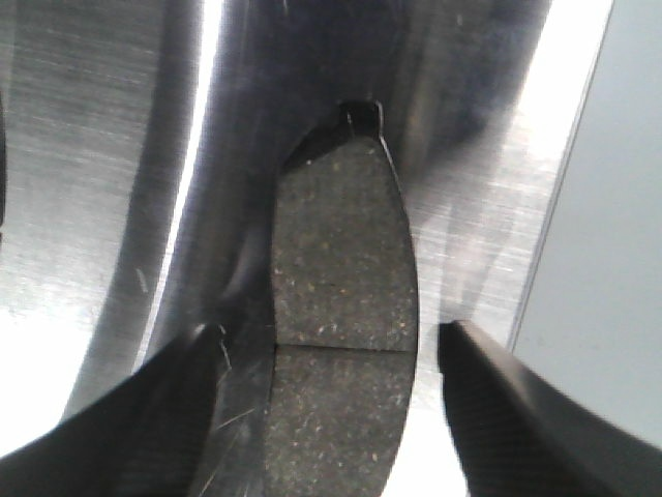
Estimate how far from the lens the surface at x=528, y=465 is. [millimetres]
72 mm
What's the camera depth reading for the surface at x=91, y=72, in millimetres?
125 mm
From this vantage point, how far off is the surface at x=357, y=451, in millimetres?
123 mm
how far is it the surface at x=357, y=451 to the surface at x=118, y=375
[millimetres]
68 mm
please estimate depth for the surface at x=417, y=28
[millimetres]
120 mm
